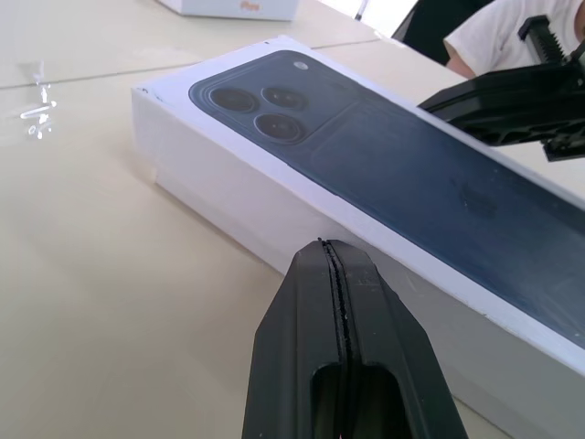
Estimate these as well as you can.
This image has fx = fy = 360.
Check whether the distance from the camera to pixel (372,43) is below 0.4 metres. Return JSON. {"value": false}
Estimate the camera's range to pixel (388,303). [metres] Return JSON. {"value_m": 0.070}
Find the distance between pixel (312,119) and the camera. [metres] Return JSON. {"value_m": 0.133}
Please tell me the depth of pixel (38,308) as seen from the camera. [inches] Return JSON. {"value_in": 3.7}
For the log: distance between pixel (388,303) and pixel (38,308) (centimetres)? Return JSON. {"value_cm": 9.0}
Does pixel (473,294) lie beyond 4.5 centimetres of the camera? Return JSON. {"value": true}
